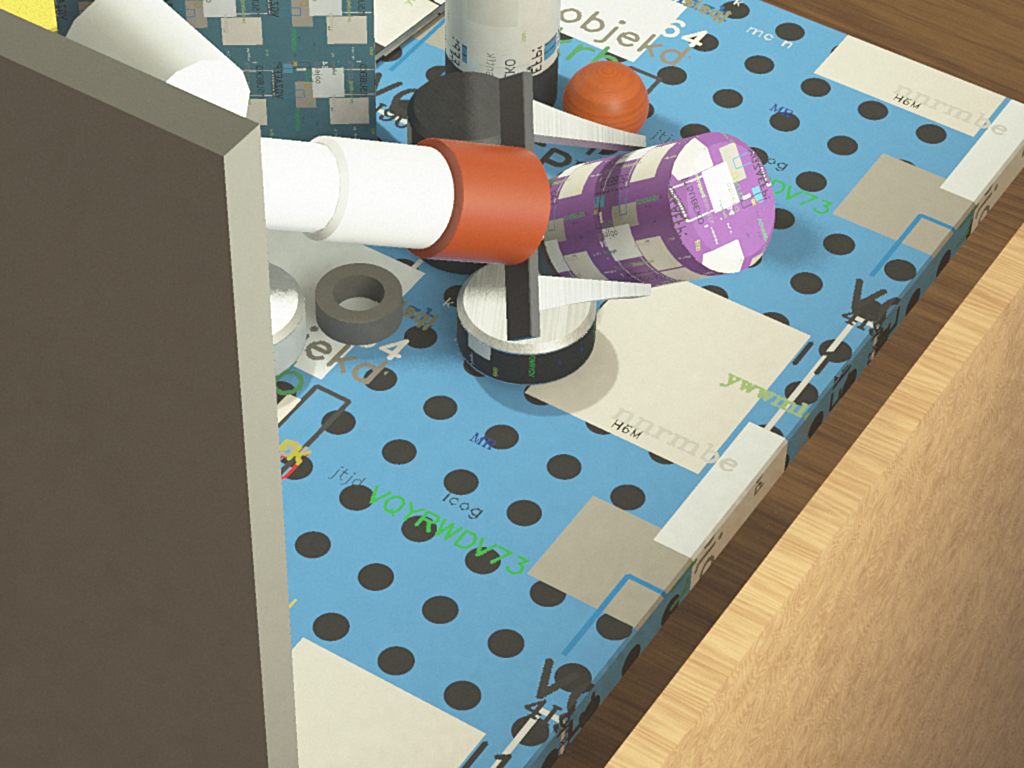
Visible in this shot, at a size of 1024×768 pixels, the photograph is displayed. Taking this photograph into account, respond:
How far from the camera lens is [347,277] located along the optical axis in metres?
1.71

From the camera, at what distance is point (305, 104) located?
175.7 centimetres

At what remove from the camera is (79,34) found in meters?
1.11

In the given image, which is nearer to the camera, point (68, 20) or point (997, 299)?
point (997, 299)

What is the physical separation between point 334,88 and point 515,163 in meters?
0.45

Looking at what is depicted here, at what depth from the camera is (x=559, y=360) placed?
5.427 ft

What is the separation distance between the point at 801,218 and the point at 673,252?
0.45 meters

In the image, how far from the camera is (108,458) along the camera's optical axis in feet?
3.49

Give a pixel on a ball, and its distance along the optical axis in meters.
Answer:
(608, 96), 1.784 meters

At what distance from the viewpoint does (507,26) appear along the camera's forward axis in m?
1.78

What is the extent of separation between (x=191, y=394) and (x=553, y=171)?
0.83 m

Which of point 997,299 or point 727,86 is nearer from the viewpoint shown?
point 997,299

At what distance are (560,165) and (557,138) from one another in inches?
17.58

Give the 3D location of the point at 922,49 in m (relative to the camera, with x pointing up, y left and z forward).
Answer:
(0.358, -0.439, 2.953)

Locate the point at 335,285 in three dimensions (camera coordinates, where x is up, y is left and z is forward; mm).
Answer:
(61, 109, 1700)

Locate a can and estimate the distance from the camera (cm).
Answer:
(524, 357), 164.6 cm

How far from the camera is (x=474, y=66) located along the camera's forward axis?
5.923ft

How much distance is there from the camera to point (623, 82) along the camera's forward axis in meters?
1.79
